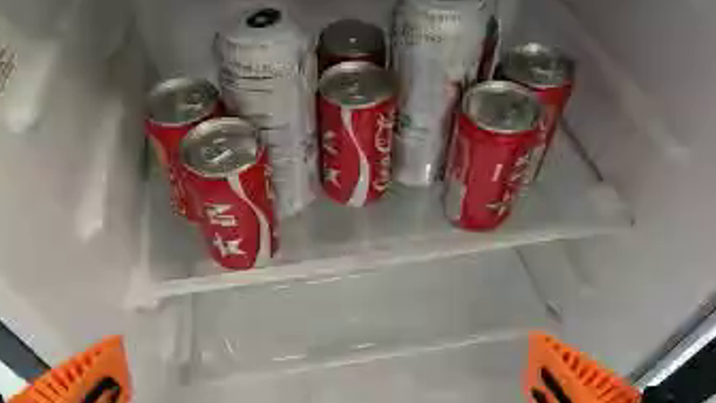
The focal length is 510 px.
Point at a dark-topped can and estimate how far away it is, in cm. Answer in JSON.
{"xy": [493, 141], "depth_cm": 33.4}
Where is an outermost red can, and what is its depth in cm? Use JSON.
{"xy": [356, 97], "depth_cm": 35.4}
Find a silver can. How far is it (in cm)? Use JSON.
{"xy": [442, 13], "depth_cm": 32.1}
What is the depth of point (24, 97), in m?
0.256
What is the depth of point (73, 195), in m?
0.303
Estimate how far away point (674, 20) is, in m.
0.329
